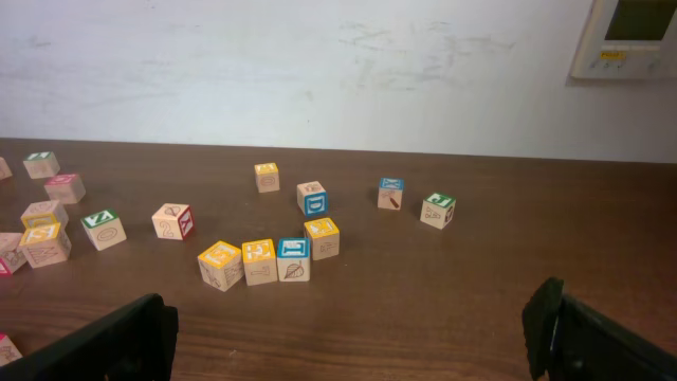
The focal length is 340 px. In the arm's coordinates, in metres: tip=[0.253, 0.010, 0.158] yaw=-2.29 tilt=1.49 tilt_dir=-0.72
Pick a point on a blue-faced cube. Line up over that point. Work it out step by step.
Blue-faced cube: pixel (311, 194)
Spot straight below the gripper: below the picture
Error right in the picture ~ -0.032 m
Error up in the picture ~ 0.311 m
Picture right, in the arm's axes = (cos(yaw), sin(yaw)) = (cos(-2.29), sin(-2.29)) = (-0.659, -0.752)
Picture up, in the arm's axes = (-sin(yaw), cos(yaw)) = (0.752, -0.659)
Move = error right * picture right + error up * picture up = -0.032 * (-0.659, -0.752) + 0.311 * (0.752, -0.659) = (0.255, -0.181) m
New position = tip + move = (0.253, 0.010) + (0.255, -0.181) = (0.508, -0.171) m
Distance to move = sqrt(0.255**2 + (-0.181)**2) = 0.313 m
Lined up before moving (within 0.02 m)? 0.313 >= 0.02, so no
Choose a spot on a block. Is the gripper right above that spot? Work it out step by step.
Block: pixel (219, 260)
Spot straight below the gripper: below the picture
Error right in the picture ~ -0.110 m
Error up in the picture ~ 0.183 m
Picture right, in the arm's axes = (cos(yaw), sin(yaw)) = (cos(-2.29), sin(-2.29)) = (-0.659, -0.752)
Picture up, in the arm's axes = (-sin(yaw), cos(yaw)) = (0.752, -0.659)
Move = error right * picture right + error up * picture up = -0.110 * (-0.659, -0.752) + 0.183 * (0.752, -0.659) = (0.210, -0.038) m
New position = tip + move = (0.253, 0.010) + (0.210, -0.038) = (0.463, -0.028) m
Distance to move = sqrt(0.210**2 + (-0.038)**2) = 0.213 m
Lined up (within 0.02 m)? 0.213 >= 0.02, so no
